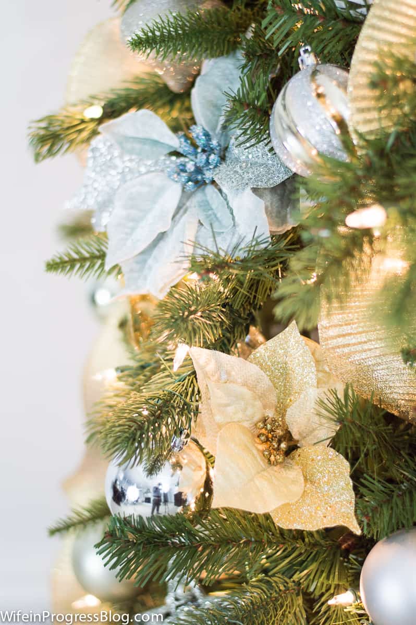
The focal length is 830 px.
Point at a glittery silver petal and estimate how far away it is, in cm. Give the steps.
Pixel: (108, 178)
Opposite edges: (75, 210), (131, 155)
Apparent span = sqrt((131 - 75)^2 + (210 - 155)^2) = 78 px
Physical span ≈ 6.5 cm
Depth = focal length * physical span / apparent span = 830 * 6.5 / 78 = 69.2 cm
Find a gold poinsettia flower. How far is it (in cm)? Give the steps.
Pixel: (270, 433)
Opposite edges: (240, 358), (313, 528)
Apparent span = sqrt((313 - 240)^2 + (528 - 358)^2) = 185 px
Physical span ≈ 13.8 cm
Depth = focal length * physical span / apparent span = 830 * 13.8 / 185 = 61.9 cm
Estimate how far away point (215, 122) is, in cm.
65.4
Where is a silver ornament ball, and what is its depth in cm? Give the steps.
Pixel: (310, 115)
Opposite edges: (296, 172), (321, 65)
Apparent span = sqrt((321 - 296)^2 + (172 - 65)^2) = 110 px
Physical span ≈ 7.0 cm
Depth = focal length * physical span / apparent span = 830 * 7.0 / 110 = 52.8 cm
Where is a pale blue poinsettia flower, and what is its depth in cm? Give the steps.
Pixel: (175, 186)
Opposite edges: (110, 266), (240, 57)
Apparent span = sqrt((240 - 110)^2 + (266 - 57)^2) = 246 px
Physical span ≈ 19.6 cm
Depth = focal length * physical span / apparent span = 830 * 19.6 / 246 = 66.1 cm
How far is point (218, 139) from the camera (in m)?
0.658
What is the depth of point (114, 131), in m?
0.666
